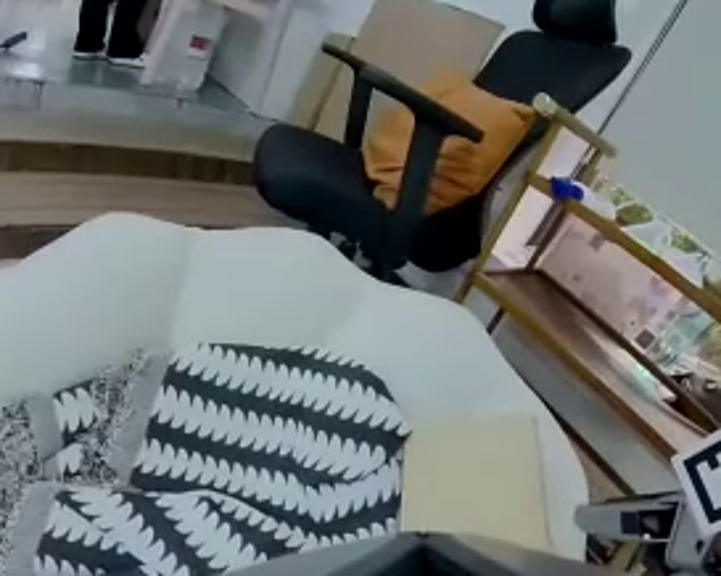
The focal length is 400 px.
the throw at (228, 455) z distance from camera ... 454 mm
relative depth the spot at (545, 326) wrt the spot at (69, 432) ... 294 mm
the spot at (294, 114) depth ... 1838 mm
the spot at (273, 365) z-depth ... 497 mm
farther item, the spot at (651, 165) vs the spot at (101, 347) ... the spot at (651, 165)
the spot at (540, 30) distance from viewpoint ... 995 mm
dist the throw at (228, 455) to the spot at (545, 326) ... 581 mm
